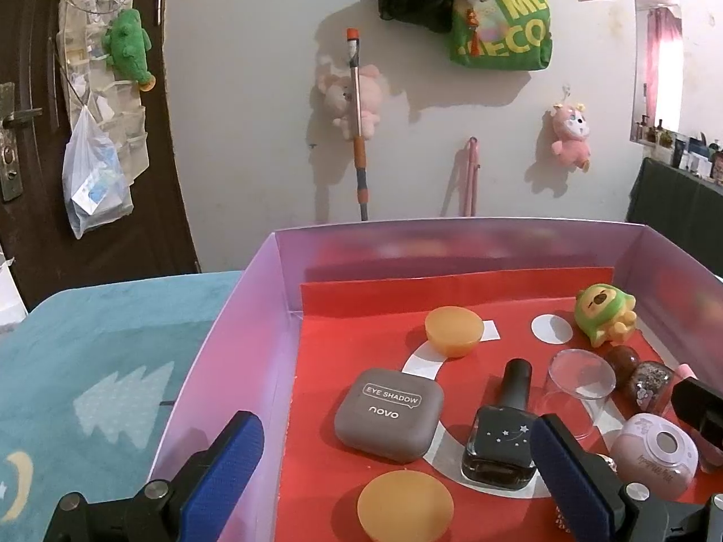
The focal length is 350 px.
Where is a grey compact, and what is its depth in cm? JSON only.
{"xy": [389, 414], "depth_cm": 16.1}
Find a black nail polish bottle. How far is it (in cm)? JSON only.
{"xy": [497, 454], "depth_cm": 13.7}
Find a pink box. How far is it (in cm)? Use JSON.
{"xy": [244, 365], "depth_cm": 16.0}
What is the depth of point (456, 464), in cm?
15.7
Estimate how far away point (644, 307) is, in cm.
25.5
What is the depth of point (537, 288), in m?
0.26
